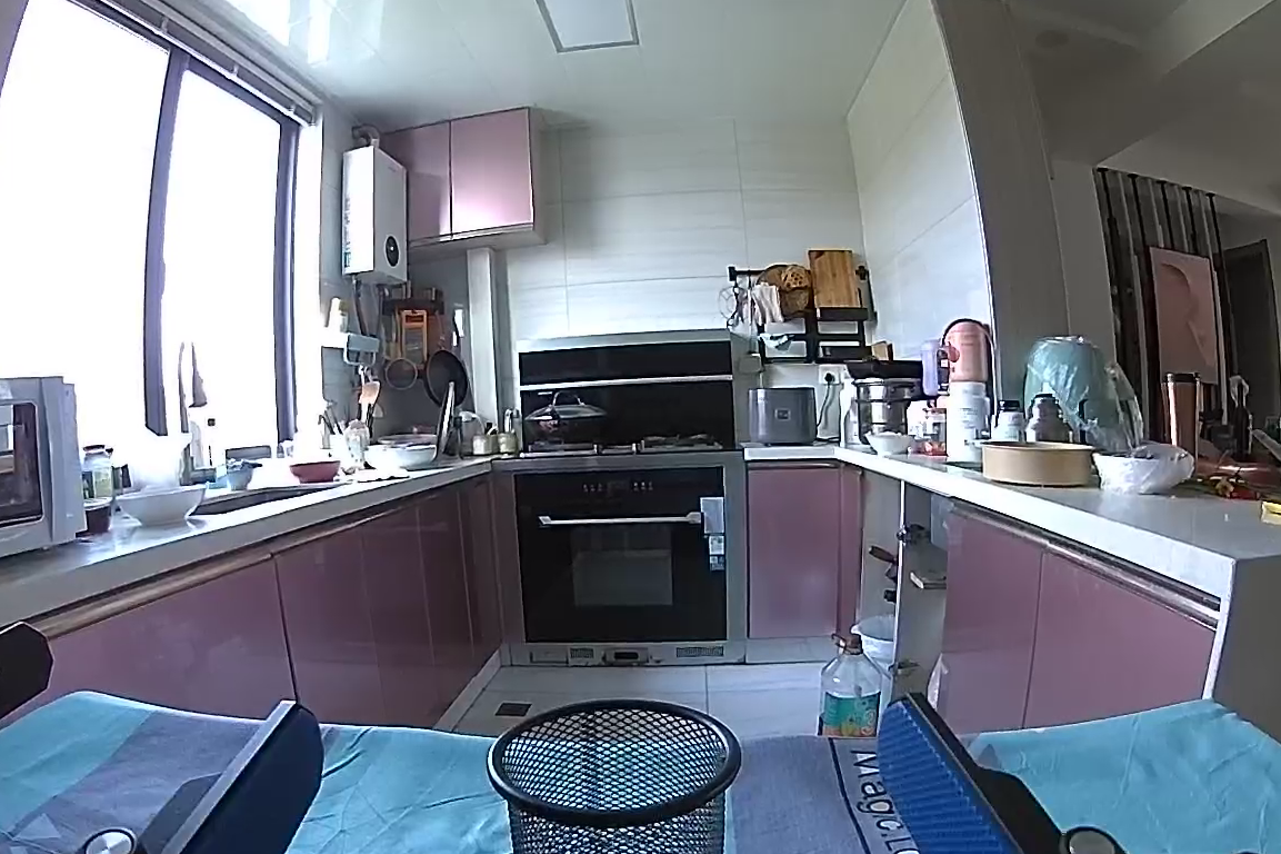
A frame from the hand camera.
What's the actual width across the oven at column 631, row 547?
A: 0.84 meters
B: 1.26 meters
A: 0.84 meters
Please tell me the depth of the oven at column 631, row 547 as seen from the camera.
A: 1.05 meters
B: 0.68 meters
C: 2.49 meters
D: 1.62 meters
C: 2.49 meters
